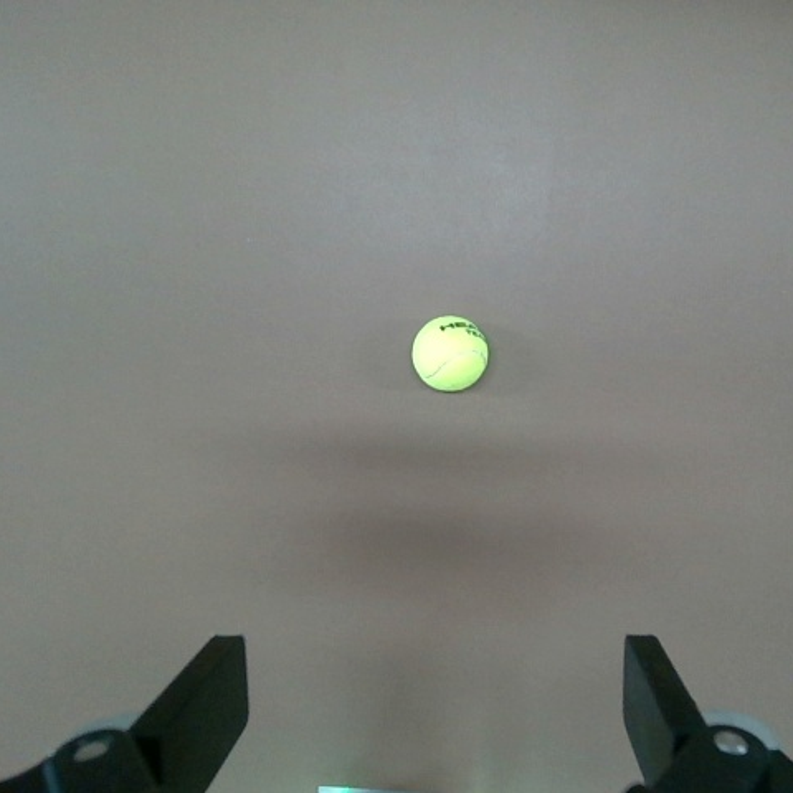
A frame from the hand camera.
Query: how much further forward from the fingertips to the yellow-green tennis ball near (448, 354)
(Unit: cm) Reply in plain English.
Result: The yellow-green tennis ball near (448, 354): 38.1 cm.
Query: Are the gripper and the yellow-green tennis ball near (448, 354) aligned to within 5 cm?
Result: no
